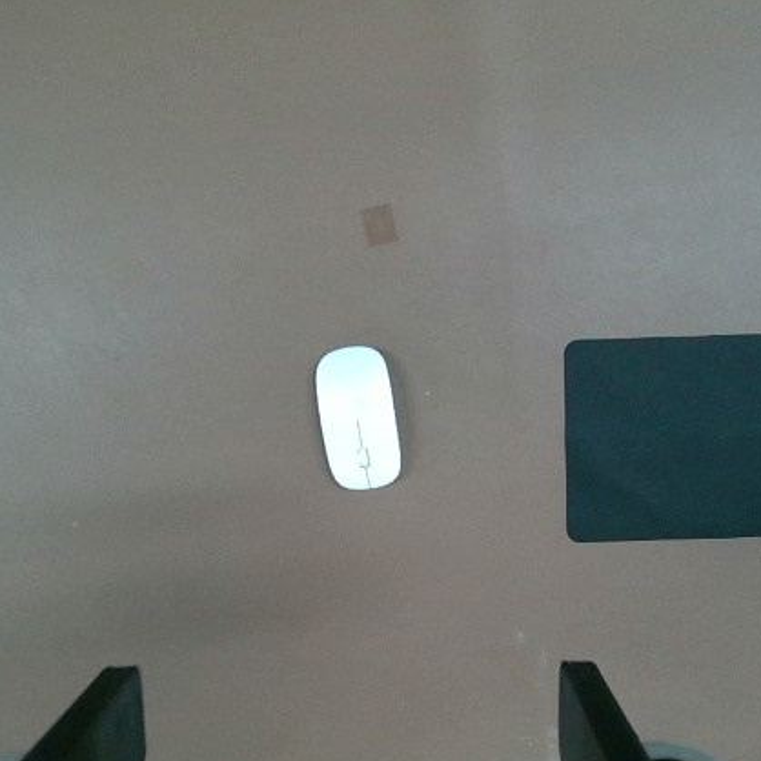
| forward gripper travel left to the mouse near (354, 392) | 39.3 centimetres |
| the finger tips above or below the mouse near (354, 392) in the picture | below |
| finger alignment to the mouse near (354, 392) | 2.5 centimetres to the left and 4.2 centimetres up |
